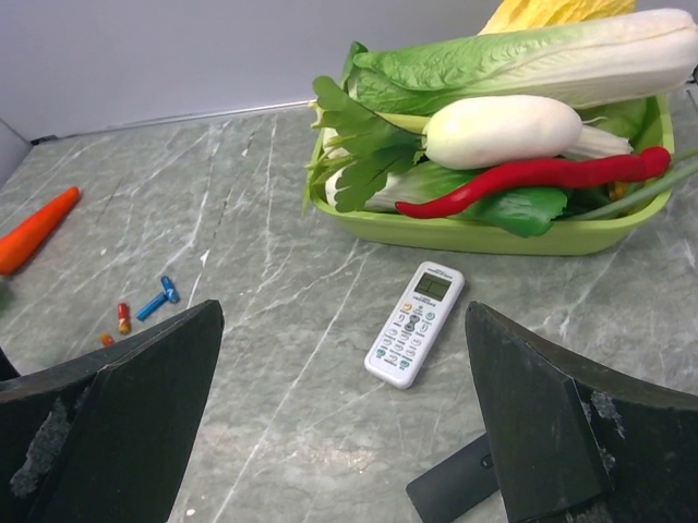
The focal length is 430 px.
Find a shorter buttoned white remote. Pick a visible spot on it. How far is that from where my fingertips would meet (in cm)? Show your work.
Where the fingertips would meet: pixel (341, 312), depth ≈ 14.9 cm
Shorter buttoned white remote: pixel (396, 356), depth ≈ 39.9 cm
Ahead = object depth − fingertip depth = 39.9 − 14.9 = 25.0 cm
Right of the fingertips ≈ 4.2 cm
Down from the fingertips ≈ 7.2 cm
Total distance = √(ahead² + right² + down²) = √(25.0² + 4.2² + 7.2²) = 26.4 cm
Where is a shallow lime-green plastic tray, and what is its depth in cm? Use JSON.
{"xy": [568, 239], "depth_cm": 39.3}
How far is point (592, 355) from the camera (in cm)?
37.9
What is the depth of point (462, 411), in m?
0.38
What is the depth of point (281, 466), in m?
0.39
